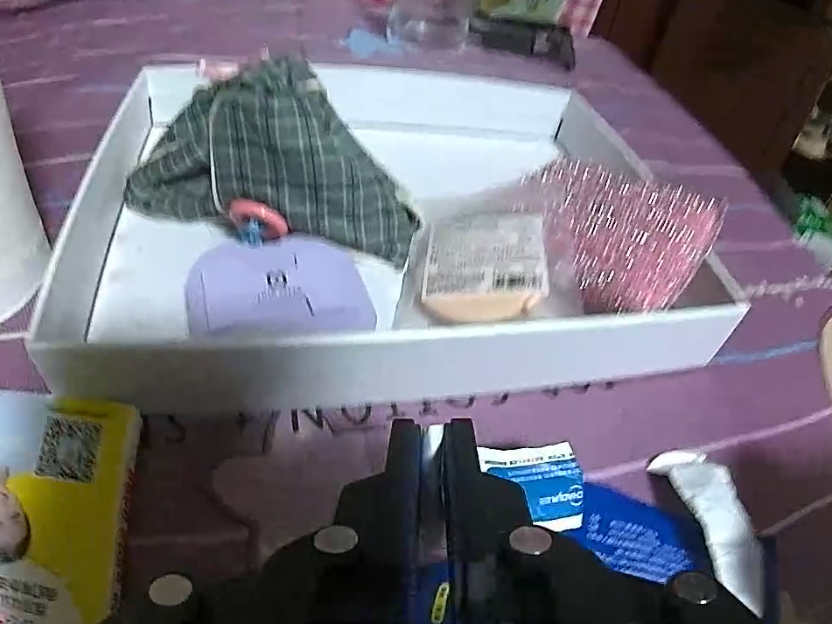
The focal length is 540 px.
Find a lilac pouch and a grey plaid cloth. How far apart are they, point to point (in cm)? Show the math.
Lilac pouch: at (281, 296), depth ≈ 17.8 cm
Grey plaid cloth: at (276, 156), depth ≈ 18.4 cm
Offset in the image plane ≈ 5.1 cm
Depth offset = 18.4 - 17.8 = 0.6 cm
Straight-line distance = √(offset in the image plane² + depth offset²) = √(5.1² + 0.6²) = 5.1 cm
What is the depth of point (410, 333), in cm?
15.8
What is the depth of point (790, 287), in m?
0.294
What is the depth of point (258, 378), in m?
0.157
